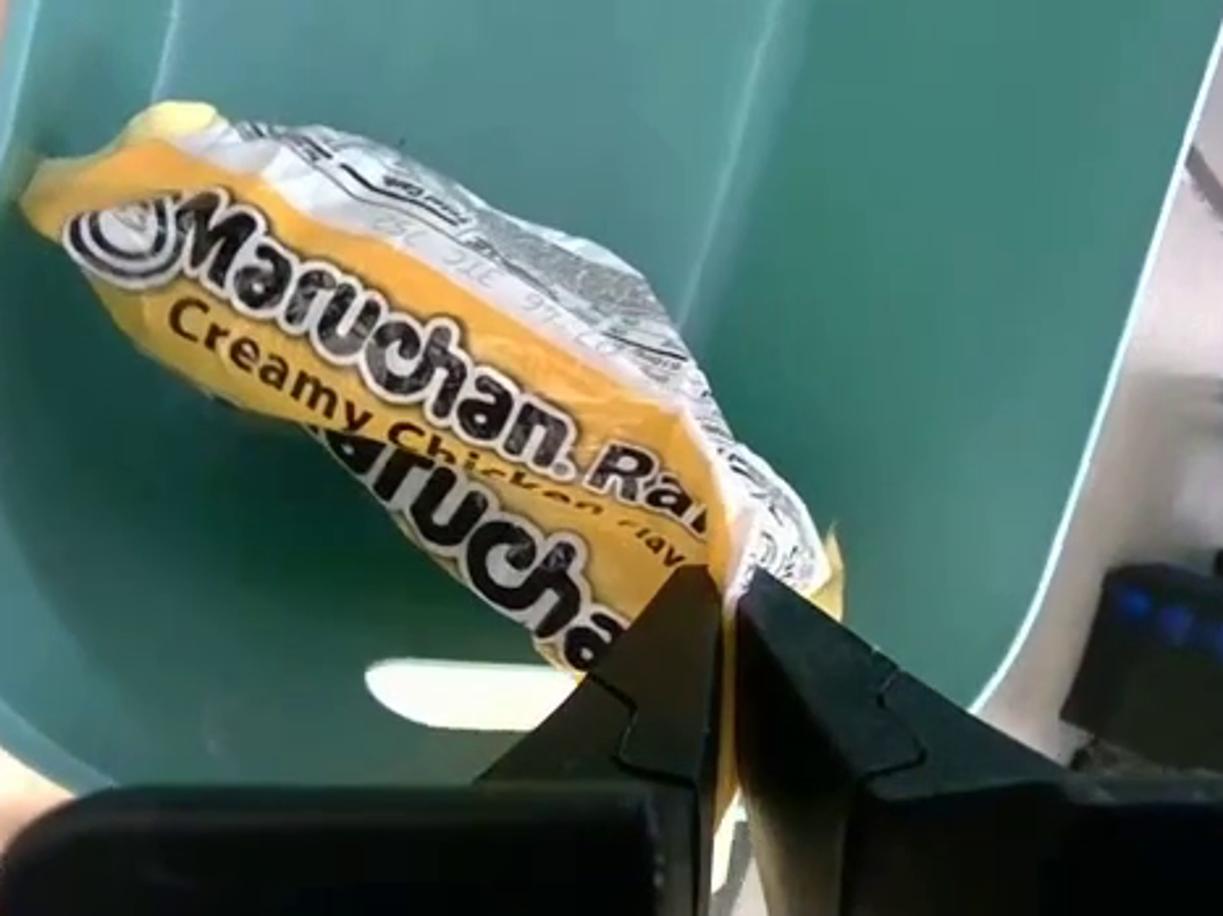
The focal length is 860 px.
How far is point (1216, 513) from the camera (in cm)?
246.4
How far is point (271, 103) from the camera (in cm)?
18.0
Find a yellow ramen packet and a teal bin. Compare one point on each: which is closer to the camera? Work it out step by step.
Yellow ramen packet: at (392, 316), depth ≈ 10.3 cm
Teal bin: at (872, 174), depth ≈ 21.7 cm
Depths: 10.3 < 21.7
Closer to the camera: yellow ramen packet
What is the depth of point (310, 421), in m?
0.10
